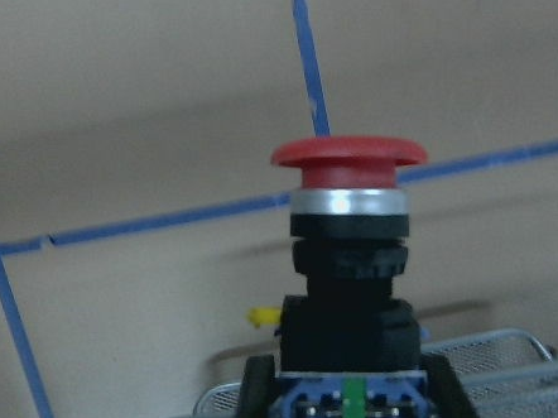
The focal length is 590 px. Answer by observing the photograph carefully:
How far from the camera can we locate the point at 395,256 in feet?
0.50

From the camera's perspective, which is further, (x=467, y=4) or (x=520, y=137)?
(x=520, y=137)

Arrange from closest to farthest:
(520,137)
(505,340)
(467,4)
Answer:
(467,4) < (520,137) < (505,340)

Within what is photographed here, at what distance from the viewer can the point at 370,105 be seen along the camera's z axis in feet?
1.34

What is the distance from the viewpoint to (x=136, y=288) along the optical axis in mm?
448

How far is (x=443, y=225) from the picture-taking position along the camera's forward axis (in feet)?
1.42

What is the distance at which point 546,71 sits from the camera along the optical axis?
402mm

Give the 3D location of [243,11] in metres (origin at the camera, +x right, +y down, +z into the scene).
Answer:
(-0.024, -0.132, 0.390)

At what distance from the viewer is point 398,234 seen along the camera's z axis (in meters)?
0.15

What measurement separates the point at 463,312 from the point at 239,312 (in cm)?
17.4

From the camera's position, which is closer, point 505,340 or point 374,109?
point 374,109

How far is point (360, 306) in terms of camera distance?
151mm

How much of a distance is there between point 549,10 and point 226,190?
258mm

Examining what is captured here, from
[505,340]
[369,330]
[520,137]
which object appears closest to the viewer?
[369,330]

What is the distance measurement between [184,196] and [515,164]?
24.1cm

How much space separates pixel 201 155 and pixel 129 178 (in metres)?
0.05

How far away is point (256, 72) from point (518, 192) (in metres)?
0.21

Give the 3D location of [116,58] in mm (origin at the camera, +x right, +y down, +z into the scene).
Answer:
(-110, -102, 399)

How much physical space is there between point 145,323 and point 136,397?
0.210 ft

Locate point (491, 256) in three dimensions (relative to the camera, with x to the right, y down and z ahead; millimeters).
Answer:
(161, 36, 442)

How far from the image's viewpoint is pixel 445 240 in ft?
1.44

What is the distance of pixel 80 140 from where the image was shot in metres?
0.41

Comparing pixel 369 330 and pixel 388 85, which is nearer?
pixel 369 330
